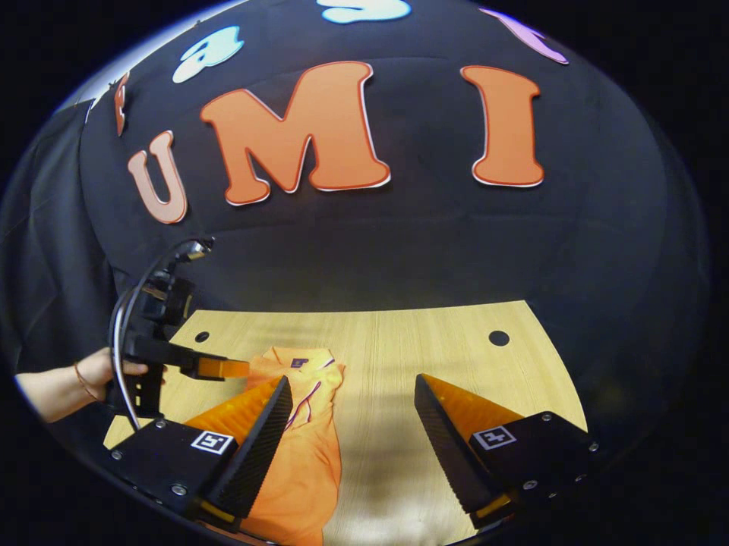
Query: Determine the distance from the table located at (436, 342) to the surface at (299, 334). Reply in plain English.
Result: Straight-line distance, the table located at (436, 342) to the surface at (299, 334): 13.6 in.
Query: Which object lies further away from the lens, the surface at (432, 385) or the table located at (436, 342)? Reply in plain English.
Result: Seen from the camera, of the surface at (432, 385) and the table located at (436, 342) the further one is the table located at (436, 342).
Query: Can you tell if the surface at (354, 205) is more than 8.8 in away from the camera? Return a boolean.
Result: true
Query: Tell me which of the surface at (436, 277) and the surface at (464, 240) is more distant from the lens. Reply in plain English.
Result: Of the surface at (436, 277) and the surface at (464, 240), the more distant from the viewpoint is the surface at (436, 277).
